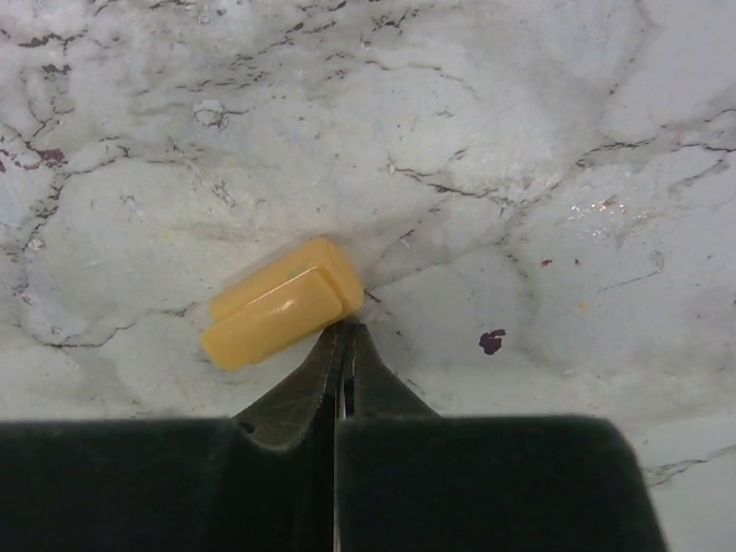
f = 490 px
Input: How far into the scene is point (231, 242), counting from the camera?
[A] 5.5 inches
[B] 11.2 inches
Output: A
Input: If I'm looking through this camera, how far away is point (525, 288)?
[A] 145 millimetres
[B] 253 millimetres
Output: A
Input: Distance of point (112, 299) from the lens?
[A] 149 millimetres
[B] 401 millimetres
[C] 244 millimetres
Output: A
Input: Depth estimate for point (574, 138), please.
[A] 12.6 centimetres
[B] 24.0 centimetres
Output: A
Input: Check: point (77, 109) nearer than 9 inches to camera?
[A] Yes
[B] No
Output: A
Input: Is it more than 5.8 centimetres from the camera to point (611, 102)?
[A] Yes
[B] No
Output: A
